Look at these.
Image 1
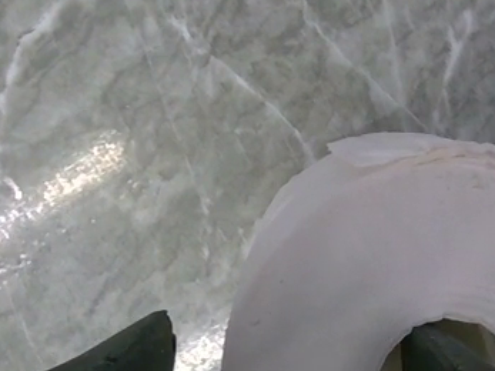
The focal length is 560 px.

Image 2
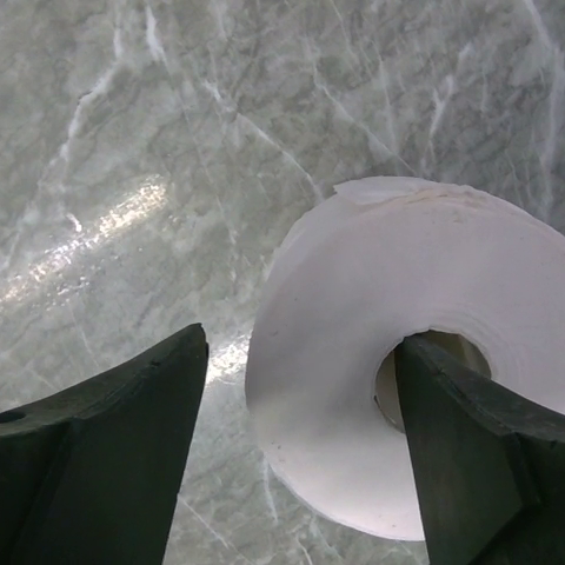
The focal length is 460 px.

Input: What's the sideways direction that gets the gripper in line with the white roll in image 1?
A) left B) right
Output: B) right
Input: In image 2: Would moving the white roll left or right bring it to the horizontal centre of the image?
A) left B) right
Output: A) left
